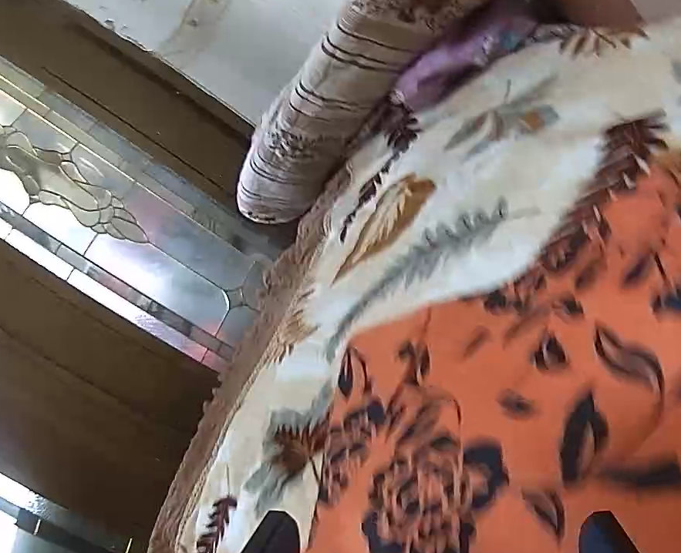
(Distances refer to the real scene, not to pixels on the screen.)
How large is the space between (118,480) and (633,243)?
1026 millimetres

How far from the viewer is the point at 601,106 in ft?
1.205

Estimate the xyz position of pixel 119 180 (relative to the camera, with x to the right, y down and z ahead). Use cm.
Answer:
(-53.0, -25.2, 103.9)

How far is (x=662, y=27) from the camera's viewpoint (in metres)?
0.371

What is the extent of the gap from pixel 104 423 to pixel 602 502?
0.997 metres

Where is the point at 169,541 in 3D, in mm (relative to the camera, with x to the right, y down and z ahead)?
(-238, 320, 516)

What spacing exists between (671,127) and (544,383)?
0.809 ft

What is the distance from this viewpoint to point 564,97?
0.423 meters

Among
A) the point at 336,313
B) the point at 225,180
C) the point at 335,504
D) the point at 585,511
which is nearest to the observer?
the point at 585,511

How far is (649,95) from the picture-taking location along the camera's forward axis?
32.4cm

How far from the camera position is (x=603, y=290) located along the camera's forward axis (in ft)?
0.592

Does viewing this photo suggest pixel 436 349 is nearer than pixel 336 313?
Yes

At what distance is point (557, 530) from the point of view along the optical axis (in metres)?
0.133

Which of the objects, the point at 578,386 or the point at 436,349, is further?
the point at 436,349

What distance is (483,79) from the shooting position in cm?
54.6

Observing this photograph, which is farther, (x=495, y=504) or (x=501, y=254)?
(x=501, y=254)

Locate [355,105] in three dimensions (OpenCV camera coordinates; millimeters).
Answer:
(11, -237, 626)

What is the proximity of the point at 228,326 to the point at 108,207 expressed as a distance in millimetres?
416

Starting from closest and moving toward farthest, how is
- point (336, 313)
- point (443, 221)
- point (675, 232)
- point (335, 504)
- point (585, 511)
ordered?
1. point (585, 511)
2. point (675, 232)
3. point (335, 504)
4. point (443, 221)
5. point (336, 313)

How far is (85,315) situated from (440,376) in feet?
3.015

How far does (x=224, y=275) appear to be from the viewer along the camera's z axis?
113.5 centimetres

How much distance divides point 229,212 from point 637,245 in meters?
1.083

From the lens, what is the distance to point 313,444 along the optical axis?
1.235 feet
